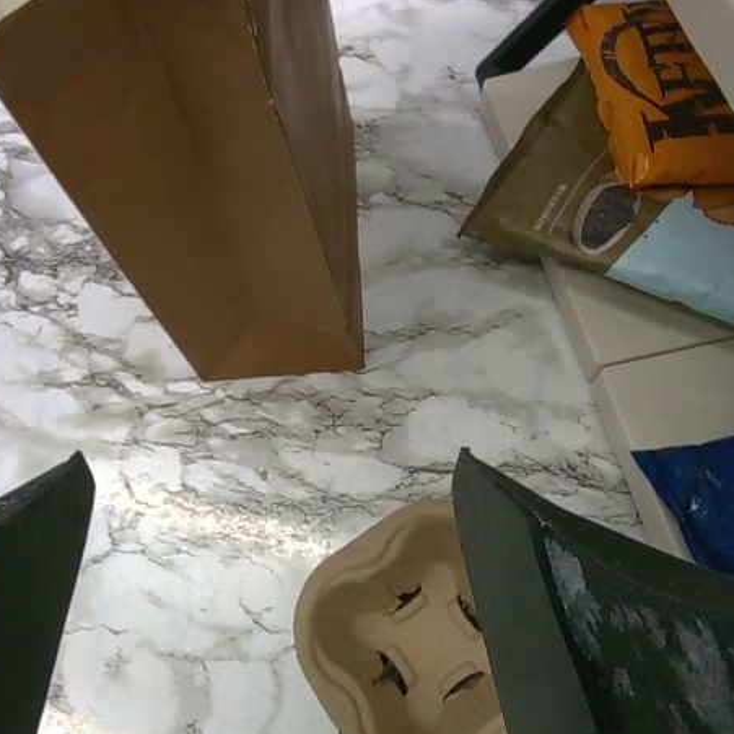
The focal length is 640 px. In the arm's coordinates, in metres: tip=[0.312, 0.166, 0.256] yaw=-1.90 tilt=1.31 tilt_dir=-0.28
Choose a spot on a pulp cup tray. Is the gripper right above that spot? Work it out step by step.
Pulp cup tray: at (414, 648)
Going straight down, the gripper lands at: (345, 572)
Error right in the picture ≈ 0.025 m
Error up in the picture ≈ -0.030 m
Picture right, in the arm's axes = (cos(yaw), sin(yaw)) = (cos(-1.90), sin(-1.90)) = (-0.323, -0.946)
Picture up, in the arm's axes = (-sin(yaw), cos(yaw)) = (0.946, -0.323)
Move = error right × picture right + error up × picture up = 0.025 × (-0.323, -0.946) + (-0.030) × (0.946, -0.323) = (-0.036, -0.014) m
New position = tip + move = (0.312, 0.166) + (-0.036, -0.014) = (0.276, 0.152) m
Length of the move = √((-0.036)² + (-0.014)²) = 0.039 m
Lined up (within 0.02 m)? 0.039 ≥ 0.02, so no
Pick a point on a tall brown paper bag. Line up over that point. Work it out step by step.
Tall brown paper bag: at (210, 176)
Going straight down, the gripper lands at: (345, 572)
Error right in the picture ≈ -0.042 m
Error up in the picture ≈ 0.156 m
Picture right, in the arm's axes = (cos(yaw), sin(yaw)) = (cos(-1.90), sin(-1.90)) = (-0.323, -0.946)
Picture up, in the arm's axes = (-sin(yaw), cos(yaw)) = (0.946, -0.323)
Move = error right × picture right + error up × picture up = -0.042 × (-0.323, -0.946) + 0.156 × (0.946, -0.323) = (0.161, -0.011) m
New position = tip + move = (0.312, 0.166) + (0.161, -0.011) = (0.473, 0.155) m
Length of the move = √(0.161² + (-0.011)²) = 0.161 m
Lined up already (within 0.02 m)? 0.161 ≥ 0.02, so no
